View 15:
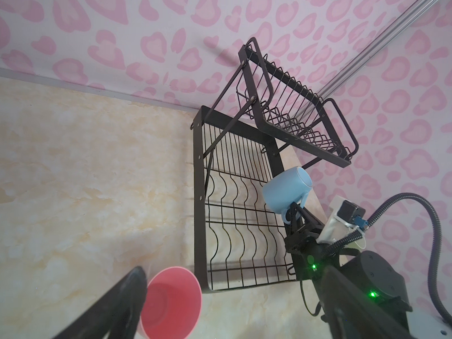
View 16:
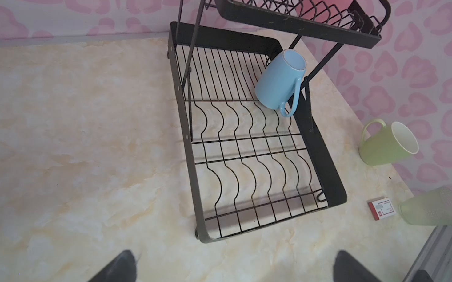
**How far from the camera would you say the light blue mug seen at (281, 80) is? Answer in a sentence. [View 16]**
Seen from the camera, the light blue mug seen at (281, 80) lies at a depth of 42.3 centimetres.

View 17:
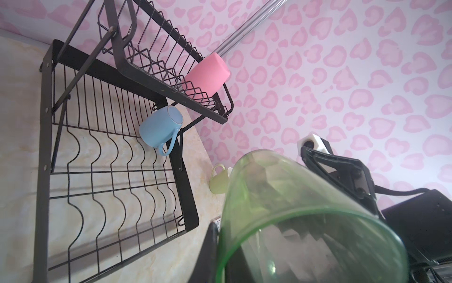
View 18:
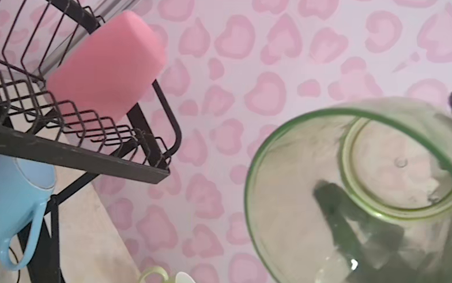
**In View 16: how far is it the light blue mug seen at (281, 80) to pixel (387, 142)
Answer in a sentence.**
The Euclidean distance from the light blue mug seen at (281, 80) to pixel (387, 142) measures 30.4 centimetres.

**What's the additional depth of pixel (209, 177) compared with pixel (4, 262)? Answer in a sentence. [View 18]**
The depth gap between pixel (4, 262) and the farther pixel (209, 177) is 35.3 centimetres.

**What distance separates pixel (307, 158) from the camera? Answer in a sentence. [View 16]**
The z-distance from the camera to pixel (307, 158) is 45.9 centimetres.

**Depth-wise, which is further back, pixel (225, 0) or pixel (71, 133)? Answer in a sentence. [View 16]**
Between pixel (225, 0) and pixel (71, 133), the object deeper in the scene is pixel (71, 133).

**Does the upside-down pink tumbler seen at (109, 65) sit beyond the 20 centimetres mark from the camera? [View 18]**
Yes

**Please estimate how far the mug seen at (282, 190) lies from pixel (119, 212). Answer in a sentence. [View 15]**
The distance of the mug seen at (282, 190) from pixel (119, 212) is about 33.6 centimetres.

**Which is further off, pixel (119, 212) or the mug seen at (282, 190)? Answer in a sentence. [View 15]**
Of pixel (119, 212) and the mug seen at (282, 190), the one sitting further away is the mug seen at (282, 190).

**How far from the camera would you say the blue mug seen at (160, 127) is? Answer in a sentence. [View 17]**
The blue mug seen at (160, 127) is at a depth of 41.2 centimetres.

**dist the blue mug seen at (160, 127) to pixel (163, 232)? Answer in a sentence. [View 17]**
Measured point to point, the blue mug seen at (160, 127) and pixel (163, 232) are 24.0 centimetres apart.

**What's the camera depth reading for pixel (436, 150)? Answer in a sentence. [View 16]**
Pixel (436, 150) is at a depth of 54.2 centimetres.

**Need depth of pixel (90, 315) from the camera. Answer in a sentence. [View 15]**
The camera is separated from pixel (90, 315) by 6.7 centimetres.

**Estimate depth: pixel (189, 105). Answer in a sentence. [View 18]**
The camera sees pixel (189, 105) at a depth of 74.0 centimetres.

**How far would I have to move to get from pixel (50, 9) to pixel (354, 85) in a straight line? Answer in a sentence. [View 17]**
The distance from pixel (50, 9) to pixel (354, 85) is 88.4 centimetres.

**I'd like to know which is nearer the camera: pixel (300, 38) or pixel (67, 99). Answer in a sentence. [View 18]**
Pixel (300, 38) and pixel (67, 99) differ in depth, and the closer of them is pixel (67, 99).

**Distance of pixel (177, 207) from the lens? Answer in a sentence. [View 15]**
In camera coordinates, pixel (177, 207) has a depth of 41.2 centimetres.

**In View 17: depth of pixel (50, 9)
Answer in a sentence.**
The z-distance from the camera to pixel (50, 9) is 33.2 centimetres.

